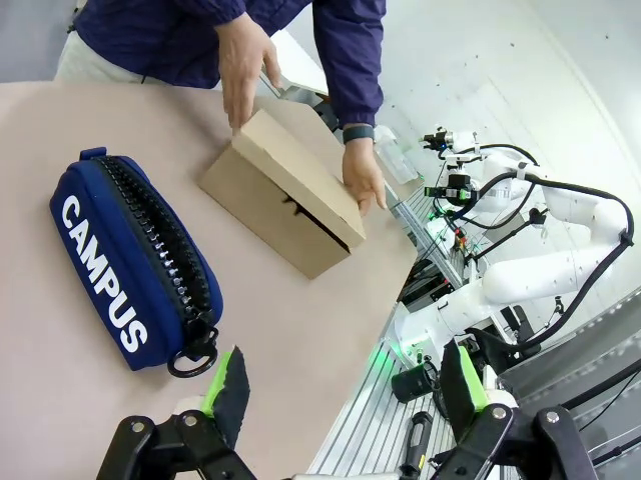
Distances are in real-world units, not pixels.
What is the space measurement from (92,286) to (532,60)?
362.7 centimetres

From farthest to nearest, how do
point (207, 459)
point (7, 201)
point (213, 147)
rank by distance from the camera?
point (213, 147)
point (7, 201)
point (207, 459)

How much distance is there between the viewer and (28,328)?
0.755 feet

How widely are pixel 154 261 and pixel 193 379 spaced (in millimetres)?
143

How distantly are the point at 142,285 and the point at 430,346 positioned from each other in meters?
0.858

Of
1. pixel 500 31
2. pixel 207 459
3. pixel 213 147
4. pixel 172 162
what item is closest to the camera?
pixel 207 459

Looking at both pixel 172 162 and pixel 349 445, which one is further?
pixel 349 445

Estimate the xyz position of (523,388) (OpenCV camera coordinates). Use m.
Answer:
(2.143, 1.516, 3.223)

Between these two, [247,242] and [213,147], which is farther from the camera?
[213,147]

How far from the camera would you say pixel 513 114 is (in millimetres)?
2863

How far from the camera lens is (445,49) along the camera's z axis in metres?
2.891

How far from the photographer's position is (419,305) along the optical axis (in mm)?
2084

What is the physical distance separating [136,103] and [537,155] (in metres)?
3.373

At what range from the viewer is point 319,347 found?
516 mm

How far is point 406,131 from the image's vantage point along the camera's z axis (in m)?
3.277

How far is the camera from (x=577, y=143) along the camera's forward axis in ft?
8.846

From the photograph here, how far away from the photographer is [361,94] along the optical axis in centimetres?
66.1

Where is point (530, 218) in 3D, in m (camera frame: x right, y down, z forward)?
(1.380, -0.178, 2.117)

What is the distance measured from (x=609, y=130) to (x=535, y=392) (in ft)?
8.823

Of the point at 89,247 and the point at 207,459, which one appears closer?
the point at 207,459

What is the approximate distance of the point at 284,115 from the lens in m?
0.904

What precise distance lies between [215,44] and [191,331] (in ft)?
1.858

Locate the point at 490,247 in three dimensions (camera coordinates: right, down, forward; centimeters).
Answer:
(113.2, 1.4, 225.0)
